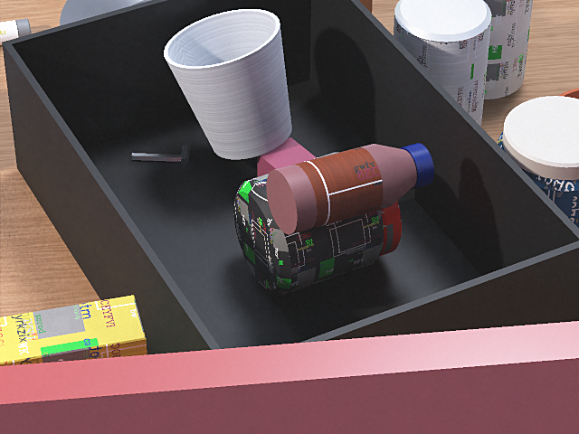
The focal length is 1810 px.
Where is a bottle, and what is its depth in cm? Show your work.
Location: (345, 184)
Endpoints: (269, 205), (432, 161)
Size in pixels = √((432 - 269)² + (205 - 161)²) = 169 px
Physical size ≈ 11.7 cm
Depth = focal length · physical size / size in pixels = 1810 · 11.7 / 169 = 125.3 cm
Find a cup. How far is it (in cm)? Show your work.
Location: (238, 87)
Endpoints: (210, 16), (276, 146)
Size in pixels = √((276 - 210)² + (146 - 16)²) = 146 px
Physical size ≈ 11.4 cm
Depth = focal length · physical size / size in pixels = 1810 · 11.4 / 146 = 141.3 cm
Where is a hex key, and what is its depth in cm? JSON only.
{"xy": [163, 156], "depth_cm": 140.3}
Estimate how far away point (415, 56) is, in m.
1.37
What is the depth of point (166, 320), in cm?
115.6
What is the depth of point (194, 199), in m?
1.37
